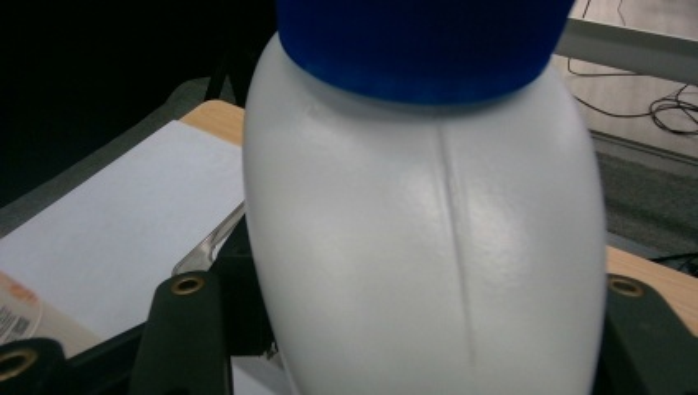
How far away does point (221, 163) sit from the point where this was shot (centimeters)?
Looks like 47.9 centimeters.

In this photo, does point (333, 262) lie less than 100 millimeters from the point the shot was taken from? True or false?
true

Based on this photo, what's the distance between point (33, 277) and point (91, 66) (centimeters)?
Around 124.8 centimeters, point to point.

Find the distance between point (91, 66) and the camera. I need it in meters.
Roughly 1.300 meters.

